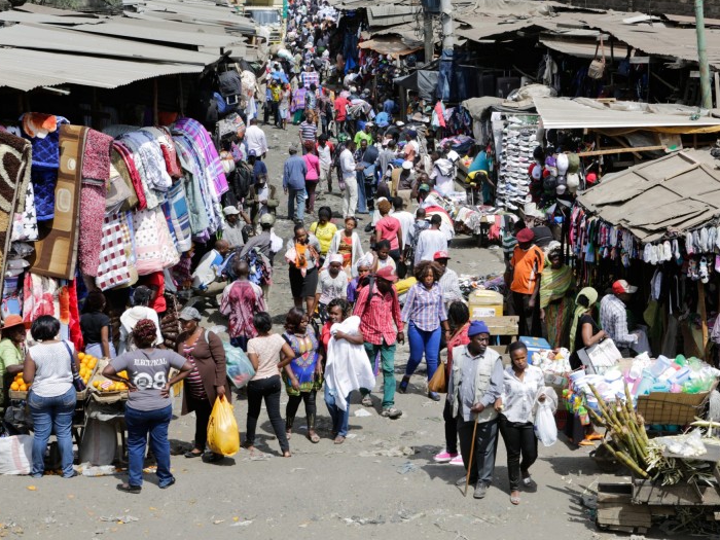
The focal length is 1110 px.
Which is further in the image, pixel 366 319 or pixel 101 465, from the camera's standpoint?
pixel 366 319

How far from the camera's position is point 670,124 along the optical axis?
13.4m

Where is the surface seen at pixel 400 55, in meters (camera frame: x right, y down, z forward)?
(1.08, -5.74, 29.69)

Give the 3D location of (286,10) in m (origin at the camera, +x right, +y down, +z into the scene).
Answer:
(-3.42, -12.06, 51.86)

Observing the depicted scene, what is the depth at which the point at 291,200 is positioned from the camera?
19979 mm

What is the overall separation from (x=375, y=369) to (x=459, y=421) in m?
3.08

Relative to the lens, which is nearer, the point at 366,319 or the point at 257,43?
the point at 366,319

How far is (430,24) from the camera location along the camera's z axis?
27.0m

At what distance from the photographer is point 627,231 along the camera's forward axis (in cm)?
1173

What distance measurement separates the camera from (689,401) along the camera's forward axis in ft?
30.5

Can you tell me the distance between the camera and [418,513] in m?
8.92

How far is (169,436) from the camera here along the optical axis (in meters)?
10.9

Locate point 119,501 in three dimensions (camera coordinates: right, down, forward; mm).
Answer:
(-1918, 1849, 8924)

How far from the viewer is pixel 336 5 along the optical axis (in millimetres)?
37434

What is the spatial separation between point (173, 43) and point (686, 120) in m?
7.60

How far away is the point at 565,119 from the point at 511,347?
5.40 metres

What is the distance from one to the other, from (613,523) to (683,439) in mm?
836

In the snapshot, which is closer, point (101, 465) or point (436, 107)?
point (101, 465)

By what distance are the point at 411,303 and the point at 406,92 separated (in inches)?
712

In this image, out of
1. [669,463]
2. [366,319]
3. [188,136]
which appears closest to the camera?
[669,463]

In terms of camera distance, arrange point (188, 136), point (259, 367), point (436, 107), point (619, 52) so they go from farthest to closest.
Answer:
1. point (436, 107)
2. point (619, 52)
3. point (188, 136)
4. point (259, 367)

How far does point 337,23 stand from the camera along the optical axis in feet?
138

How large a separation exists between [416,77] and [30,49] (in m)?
12.8
